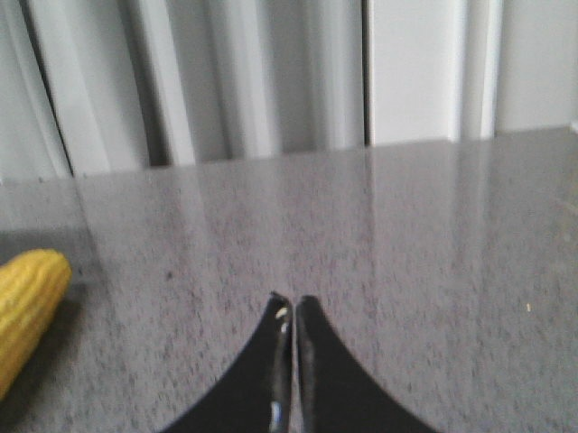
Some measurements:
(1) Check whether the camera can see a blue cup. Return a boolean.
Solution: false
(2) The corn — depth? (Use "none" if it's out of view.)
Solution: 259 mm
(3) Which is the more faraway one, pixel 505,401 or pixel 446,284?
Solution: pixel 446,284
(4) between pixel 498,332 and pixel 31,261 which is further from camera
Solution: pixel 31,261
